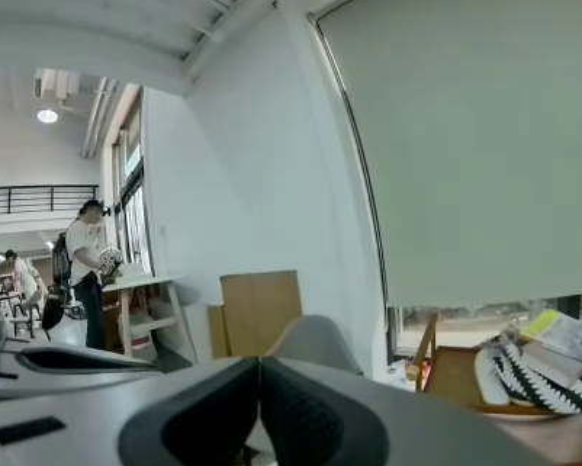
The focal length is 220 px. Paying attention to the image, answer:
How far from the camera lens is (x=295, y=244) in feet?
3.798

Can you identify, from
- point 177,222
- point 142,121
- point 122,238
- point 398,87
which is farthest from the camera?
point 122,238

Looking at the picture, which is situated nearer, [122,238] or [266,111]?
[266,111]

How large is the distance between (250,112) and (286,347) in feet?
4.573

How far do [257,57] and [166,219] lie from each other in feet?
5.622

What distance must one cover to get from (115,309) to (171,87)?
7.632 ft

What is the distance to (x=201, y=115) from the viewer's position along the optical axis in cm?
164.1

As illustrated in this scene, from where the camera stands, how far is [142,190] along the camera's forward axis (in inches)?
133.38

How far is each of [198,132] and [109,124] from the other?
4.959 meters

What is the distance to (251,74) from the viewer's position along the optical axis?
4.254ft

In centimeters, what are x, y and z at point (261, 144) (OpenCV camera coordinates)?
(-16.4, -53.1, 127.3)

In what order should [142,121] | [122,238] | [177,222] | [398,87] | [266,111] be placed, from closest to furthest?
[398,87] → [266,111] → [177,222] → [142,121] → [122,238]

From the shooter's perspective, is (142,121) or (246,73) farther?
(142,121)

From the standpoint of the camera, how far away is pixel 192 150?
1726 mm

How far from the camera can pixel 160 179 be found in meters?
2.152

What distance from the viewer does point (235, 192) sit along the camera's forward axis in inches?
55.91

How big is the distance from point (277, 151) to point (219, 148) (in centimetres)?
55.2

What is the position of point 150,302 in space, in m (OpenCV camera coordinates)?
(-1.468, 0.723, 1.950)

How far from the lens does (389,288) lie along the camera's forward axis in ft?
3.502

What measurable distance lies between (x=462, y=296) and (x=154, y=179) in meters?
2.882

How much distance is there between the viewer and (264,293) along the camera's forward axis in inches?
49.15

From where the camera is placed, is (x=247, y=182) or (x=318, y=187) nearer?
(x=318, y=187)

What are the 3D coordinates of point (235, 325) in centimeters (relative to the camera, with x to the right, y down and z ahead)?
(-36.8, 63.6, 138.9)
